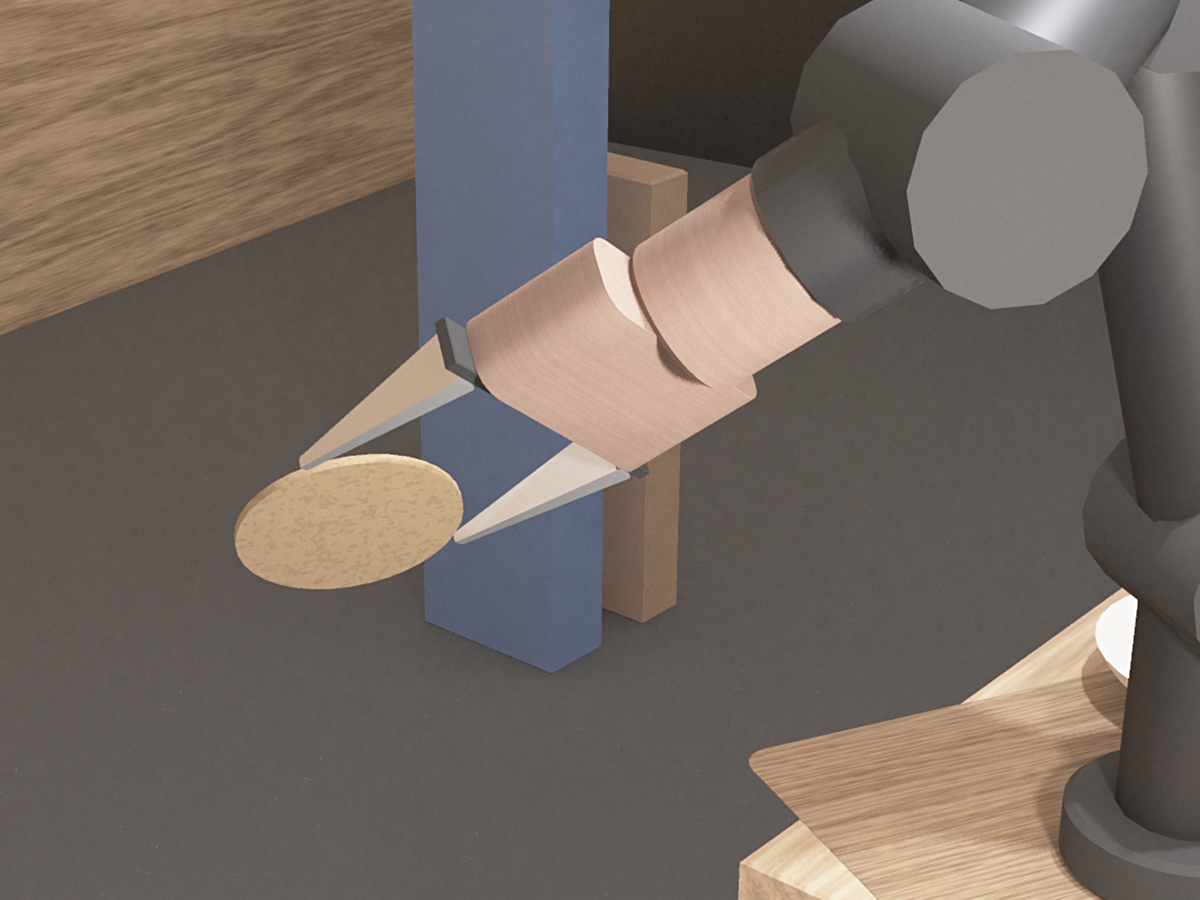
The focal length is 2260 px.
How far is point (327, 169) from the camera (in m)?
4.618
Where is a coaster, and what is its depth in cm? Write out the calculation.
Location: (348, 521)
Edge pixels: (235, 544), (461, 499)
Apparent size = √((461 − 235)² + (544 − 499)²) = 230 px
Real size ≈ 9.6 cm
Depth = focal length × real size ÷ apparent size = 2260 × 9.6 ÷ 230 = 94.3 cm
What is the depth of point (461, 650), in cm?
289.9
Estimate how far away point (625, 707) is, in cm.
276.8
